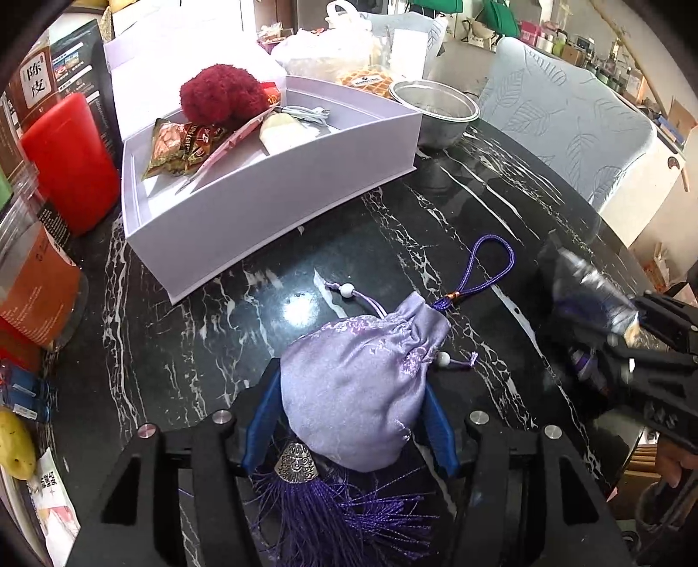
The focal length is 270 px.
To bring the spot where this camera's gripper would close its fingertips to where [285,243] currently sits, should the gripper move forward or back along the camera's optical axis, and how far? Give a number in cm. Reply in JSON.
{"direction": "forward", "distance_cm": 3.8}

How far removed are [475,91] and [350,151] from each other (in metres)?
2.103

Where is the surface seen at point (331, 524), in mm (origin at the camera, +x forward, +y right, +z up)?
(85, -7, -100)

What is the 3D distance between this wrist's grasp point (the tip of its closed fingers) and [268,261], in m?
0.080

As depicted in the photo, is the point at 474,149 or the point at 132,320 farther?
the point at 474,149

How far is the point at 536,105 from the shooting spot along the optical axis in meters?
0.376

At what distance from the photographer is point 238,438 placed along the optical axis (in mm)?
68

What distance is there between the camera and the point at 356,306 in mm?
145

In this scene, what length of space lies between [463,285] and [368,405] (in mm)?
104

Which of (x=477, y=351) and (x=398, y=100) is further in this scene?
(x=398, y=100)

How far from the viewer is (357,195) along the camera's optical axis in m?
0.193

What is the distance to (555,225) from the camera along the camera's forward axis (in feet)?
0.634

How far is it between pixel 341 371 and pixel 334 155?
0.429ft

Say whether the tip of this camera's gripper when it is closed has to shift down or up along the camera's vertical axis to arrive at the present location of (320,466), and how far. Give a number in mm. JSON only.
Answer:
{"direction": "down", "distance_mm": 41}

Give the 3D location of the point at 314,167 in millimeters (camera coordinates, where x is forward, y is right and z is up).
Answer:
(149, -20, 78)

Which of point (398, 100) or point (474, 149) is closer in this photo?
point (398, 100)

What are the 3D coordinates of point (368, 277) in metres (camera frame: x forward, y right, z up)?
(0.155, 0.012, 0.010)

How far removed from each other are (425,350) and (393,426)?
3.2 cm

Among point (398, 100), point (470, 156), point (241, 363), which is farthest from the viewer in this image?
point (470, 156)

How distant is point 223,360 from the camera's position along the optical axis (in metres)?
0.127

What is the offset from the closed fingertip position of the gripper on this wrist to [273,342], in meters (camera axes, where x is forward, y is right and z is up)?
(0.003, -0.038, 0.010)

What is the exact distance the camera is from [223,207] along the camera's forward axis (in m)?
0.127

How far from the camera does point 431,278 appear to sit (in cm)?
15.6

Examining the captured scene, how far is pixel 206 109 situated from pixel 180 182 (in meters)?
0.076

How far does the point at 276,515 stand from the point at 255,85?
1.147 ft

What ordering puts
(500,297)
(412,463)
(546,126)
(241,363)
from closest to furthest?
(412,463) < (241,363) < (500,297) < (546,126)

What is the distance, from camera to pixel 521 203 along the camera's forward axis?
20.5cm
